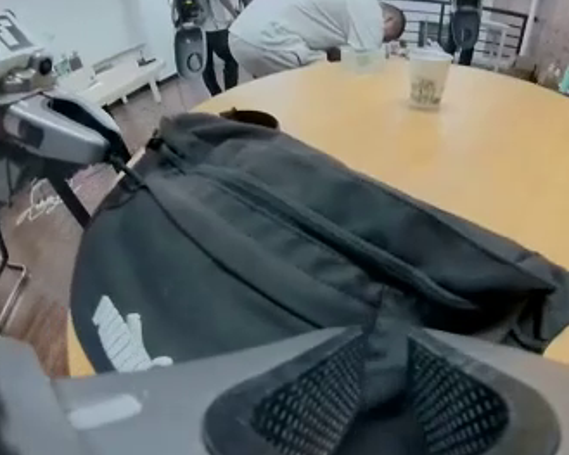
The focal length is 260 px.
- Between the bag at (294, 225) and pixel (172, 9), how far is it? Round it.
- 104 inches.
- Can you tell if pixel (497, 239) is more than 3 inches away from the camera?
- Yep.
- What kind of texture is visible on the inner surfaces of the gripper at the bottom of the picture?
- The inner surfaces have a dark, mesh-like grid texture.
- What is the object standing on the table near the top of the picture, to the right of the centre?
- It is a disposable cup with printing on its side.
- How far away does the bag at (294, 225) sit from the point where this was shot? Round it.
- 6 inches.
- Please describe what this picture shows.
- A black bag lies on a round, light wooden table in front of a robotic gripper, with a cup further back and a person in a pale top bending over in the background.
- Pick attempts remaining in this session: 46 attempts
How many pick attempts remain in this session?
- 46 attempts
